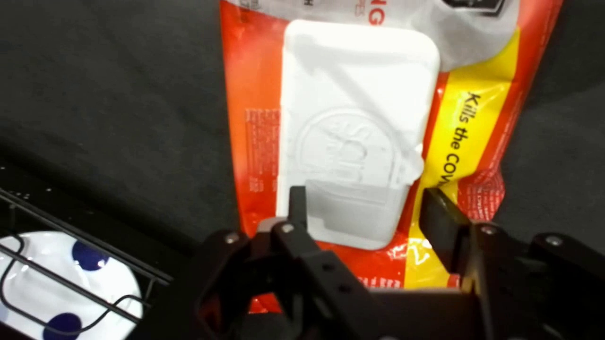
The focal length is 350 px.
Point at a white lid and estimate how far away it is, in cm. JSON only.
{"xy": [360, 71], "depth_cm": 15.0}
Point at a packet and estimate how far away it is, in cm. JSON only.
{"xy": [490, 33], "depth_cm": 13.4}
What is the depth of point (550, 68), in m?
0.164
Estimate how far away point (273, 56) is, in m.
0.158
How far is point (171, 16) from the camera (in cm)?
19.7
